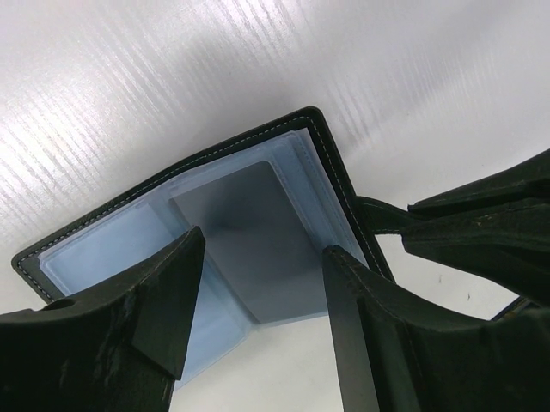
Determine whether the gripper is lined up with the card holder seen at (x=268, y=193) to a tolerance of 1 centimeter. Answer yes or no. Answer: no
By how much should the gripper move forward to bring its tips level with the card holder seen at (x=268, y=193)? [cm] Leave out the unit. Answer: 1.6
